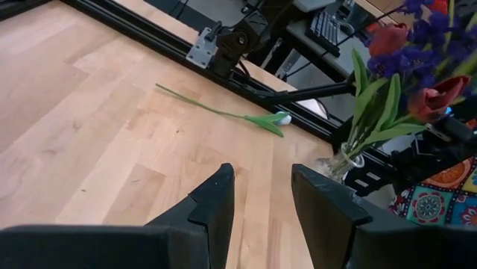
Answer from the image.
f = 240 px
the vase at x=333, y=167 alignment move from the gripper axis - 15.5 cm right, 14.4 cm down
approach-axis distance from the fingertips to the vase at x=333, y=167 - 29.2 cm
